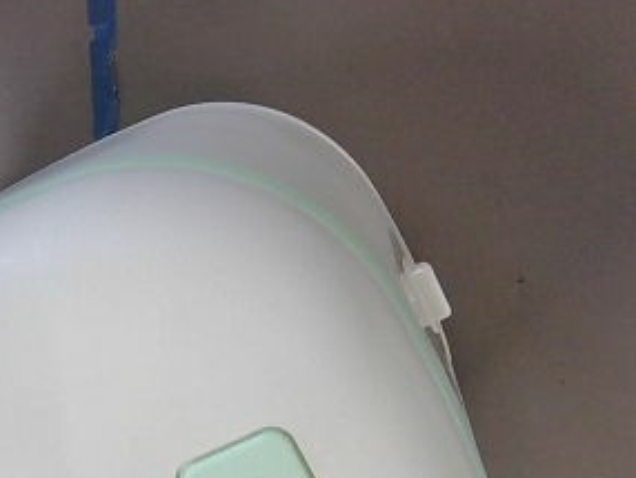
Q: What's the distance from my viewpoint to the point at (270, 127)? Measure in cm. Digits only.
A: 31.0
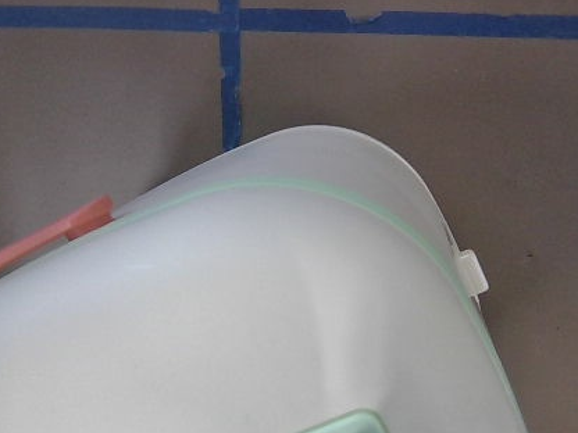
Q: What's the distance from my viewpoint to the point at (498, 403)? Measure in cm. Digits only.
A: 16.1
